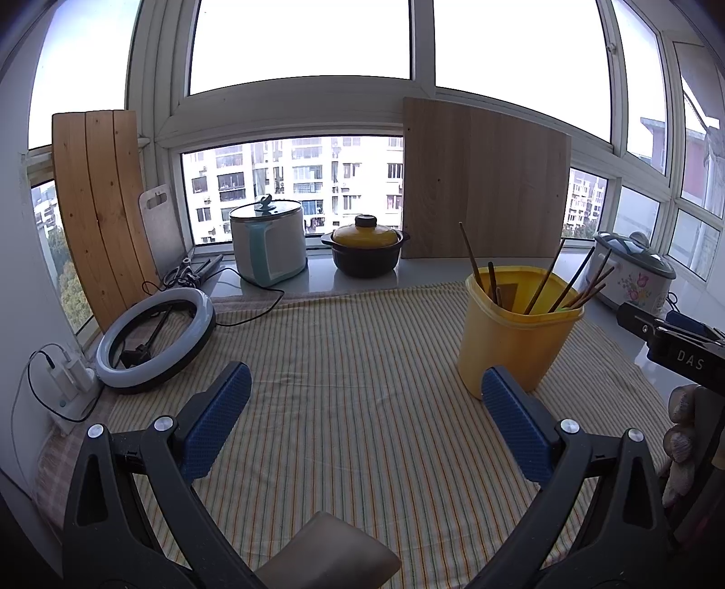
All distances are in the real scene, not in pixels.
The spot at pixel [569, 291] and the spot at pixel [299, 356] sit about 379 millimetres from each other.
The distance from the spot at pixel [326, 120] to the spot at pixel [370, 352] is 528 millimetres.
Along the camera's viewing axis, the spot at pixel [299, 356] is 388 millimetres out.
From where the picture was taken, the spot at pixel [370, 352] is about 401 millimetres away.
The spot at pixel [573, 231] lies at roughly 896 millimetres from the camera.
